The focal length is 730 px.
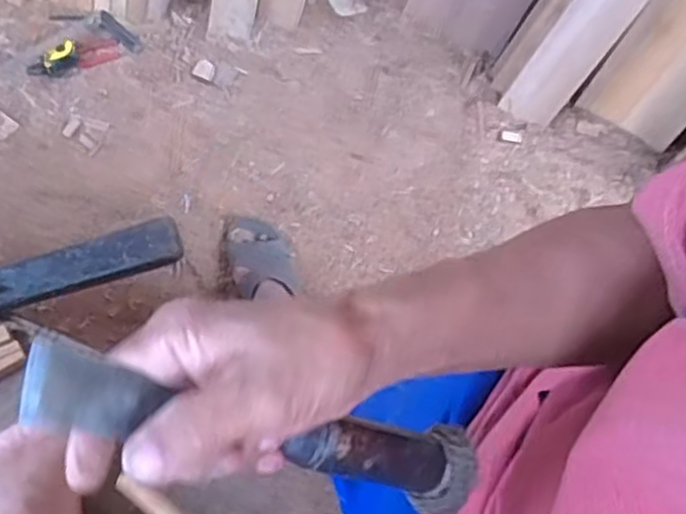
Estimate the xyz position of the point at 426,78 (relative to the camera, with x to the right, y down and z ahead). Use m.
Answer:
(0.163, -0.367, 1.536)

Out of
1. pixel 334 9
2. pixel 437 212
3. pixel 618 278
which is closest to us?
pixel 618 278

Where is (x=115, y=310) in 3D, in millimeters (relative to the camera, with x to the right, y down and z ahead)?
(-408, 96, 1252)

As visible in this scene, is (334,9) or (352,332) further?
(334,9)

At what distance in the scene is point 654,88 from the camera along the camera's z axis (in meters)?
1.50

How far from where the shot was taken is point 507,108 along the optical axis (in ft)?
4.97

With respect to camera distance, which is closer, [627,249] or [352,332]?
[352,332]

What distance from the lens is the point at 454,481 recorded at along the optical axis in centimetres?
39.1

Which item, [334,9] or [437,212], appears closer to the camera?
[437,212]

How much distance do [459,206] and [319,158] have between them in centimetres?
27.8

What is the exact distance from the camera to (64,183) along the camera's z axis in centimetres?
131.9

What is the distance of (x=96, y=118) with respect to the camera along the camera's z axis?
136.7cm

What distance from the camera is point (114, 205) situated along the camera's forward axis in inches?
51.52

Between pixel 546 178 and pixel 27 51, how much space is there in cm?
104.6

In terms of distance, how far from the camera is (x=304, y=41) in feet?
4.86

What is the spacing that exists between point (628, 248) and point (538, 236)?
0.139 feet

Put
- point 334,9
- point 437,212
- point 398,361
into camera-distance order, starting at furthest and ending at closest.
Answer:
point 334,9, point 437,212, point 398,361

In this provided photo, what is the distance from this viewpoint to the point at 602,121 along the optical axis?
154.8cm

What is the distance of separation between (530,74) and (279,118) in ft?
1.59

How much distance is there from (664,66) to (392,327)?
1.32 metres

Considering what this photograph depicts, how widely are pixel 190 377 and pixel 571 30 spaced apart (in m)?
1.26

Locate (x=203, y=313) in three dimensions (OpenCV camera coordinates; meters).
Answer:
(-0.061, 0.024, 0.308)

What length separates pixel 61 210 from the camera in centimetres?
130.2
